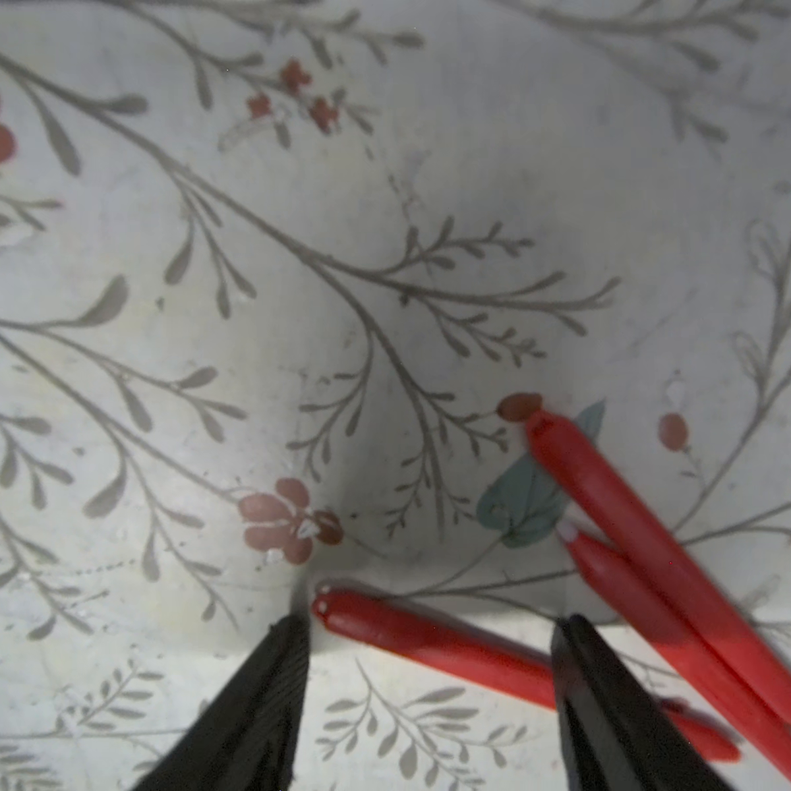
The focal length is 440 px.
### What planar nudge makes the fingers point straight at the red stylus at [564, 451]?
right: 2.3 centimetres; up: 4.2 centimetres

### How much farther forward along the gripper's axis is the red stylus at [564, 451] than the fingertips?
~0.6 centimetres

